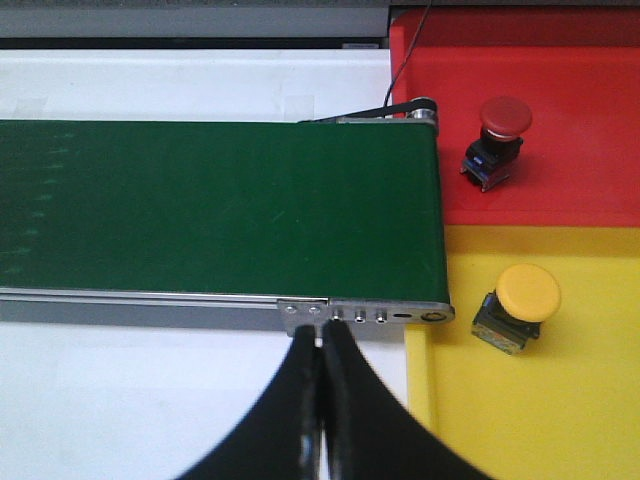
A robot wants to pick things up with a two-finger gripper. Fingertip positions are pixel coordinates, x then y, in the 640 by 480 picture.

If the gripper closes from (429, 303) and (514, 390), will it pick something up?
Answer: No

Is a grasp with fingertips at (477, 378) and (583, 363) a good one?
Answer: No

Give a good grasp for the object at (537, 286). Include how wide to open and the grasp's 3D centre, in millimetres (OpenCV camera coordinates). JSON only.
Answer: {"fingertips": [[476, 280], [557, 338]], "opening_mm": 60, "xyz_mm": [132, 53, 328]}

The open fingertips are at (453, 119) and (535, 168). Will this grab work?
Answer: Yes

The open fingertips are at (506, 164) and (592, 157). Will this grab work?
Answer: No

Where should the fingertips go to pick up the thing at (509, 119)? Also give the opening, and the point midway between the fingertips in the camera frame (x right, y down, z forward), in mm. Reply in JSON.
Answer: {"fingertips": [[459, 129], [535, 151]], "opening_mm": 61, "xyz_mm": [145, -71, 398]}

